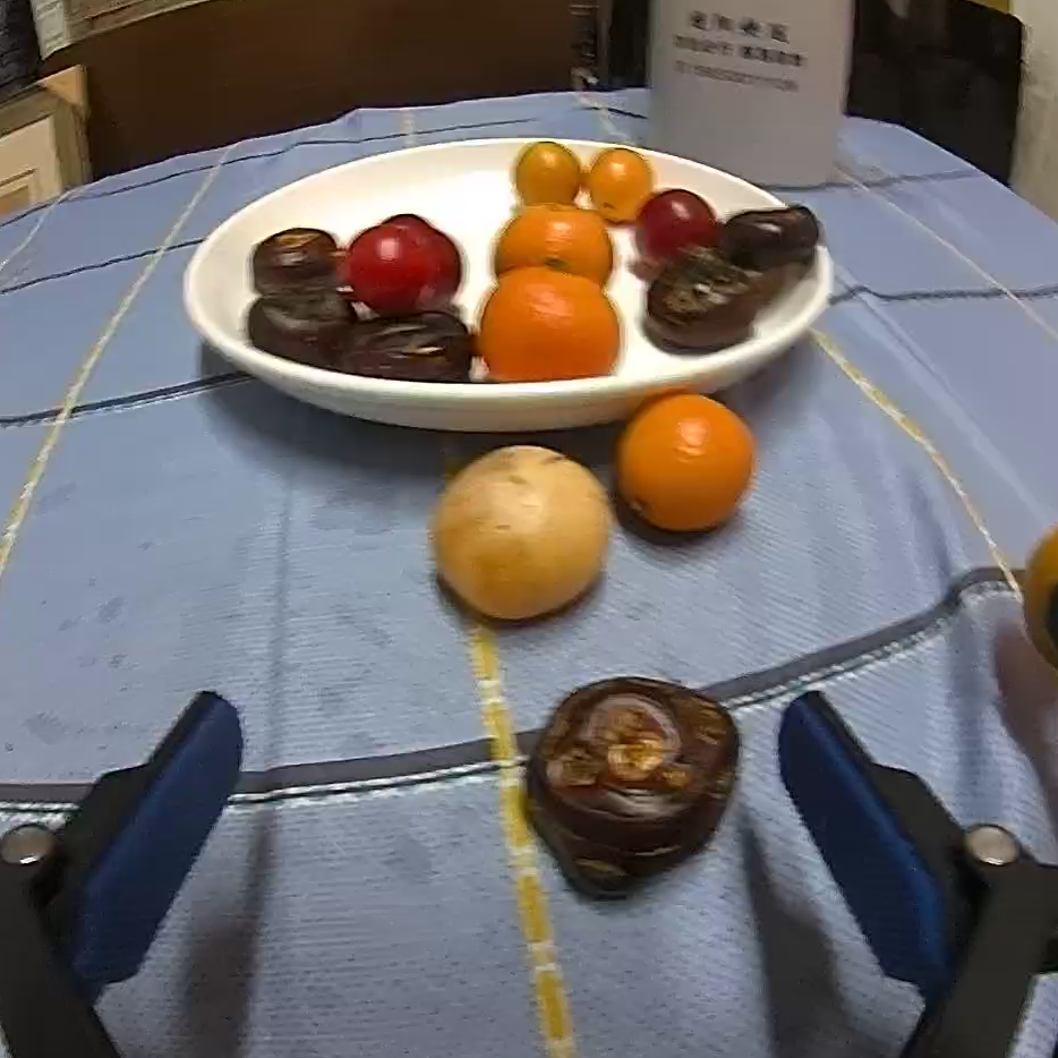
the red tomato at (672, 222)/the dark fruit at (426, 346) closer to camera ... the dark fruit
the pale yellow fruit at (520, 529) measured width ... 0.043 meters
more distant of the pale yellow fruit at (520, 529) / the white oval plate at (458, 187) ... the white oval plate
